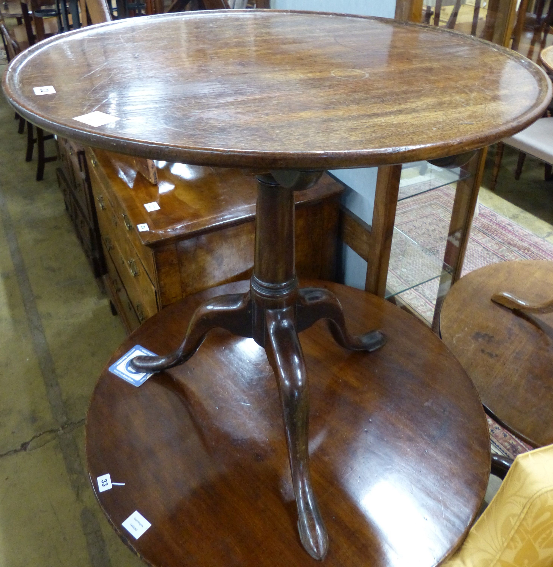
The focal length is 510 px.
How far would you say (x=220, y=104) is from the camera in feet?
2.06

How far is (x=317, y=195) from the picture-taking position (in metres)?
1.27

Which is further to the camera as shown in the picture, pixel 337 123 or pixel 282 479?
pixel 282 479

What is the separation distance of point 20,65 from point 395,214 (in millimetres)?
822

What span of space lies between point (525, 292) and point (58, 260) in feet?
6.03

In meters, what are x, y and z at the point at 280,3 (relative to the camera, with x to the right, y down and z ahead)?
(0.01, -0.80, 1.46)

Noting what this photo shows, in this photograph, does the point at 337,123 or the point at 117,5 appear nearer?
the point at 337,123

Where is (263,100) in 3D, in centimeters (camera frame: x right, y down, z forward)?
(-2, -23, 64)

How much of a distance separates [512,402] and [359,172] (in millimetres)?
672

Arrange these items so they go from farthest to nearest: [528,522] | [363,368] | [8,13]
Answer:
[8,13] → [363,368] → [528,522]

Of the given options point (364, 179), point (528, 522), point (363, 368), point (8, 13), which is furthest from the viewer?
point (8, 13)

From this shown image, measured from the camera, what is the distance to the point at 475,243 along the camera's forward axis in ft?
7.14

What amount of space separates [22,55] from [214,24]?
0.38m

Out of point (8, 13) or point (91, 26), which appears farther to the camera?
point (8, 13)

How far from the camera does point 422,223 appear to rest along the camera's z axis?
1.38 m

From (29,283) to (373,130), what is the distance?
6.19 ft

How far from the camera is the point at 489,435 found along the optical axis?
973 millimetres

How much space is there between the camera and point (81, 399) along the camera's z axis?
1.58 metres

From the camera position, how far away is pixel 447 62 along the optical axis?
0.80 meters

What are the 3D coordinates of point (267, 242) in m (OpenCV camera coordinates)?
(-0.01, -0.07, 0.85)

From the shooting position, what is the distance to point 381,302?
1257mm

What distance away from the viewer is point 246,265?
4.21 feet

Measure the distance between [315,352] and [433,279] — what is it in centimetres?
52
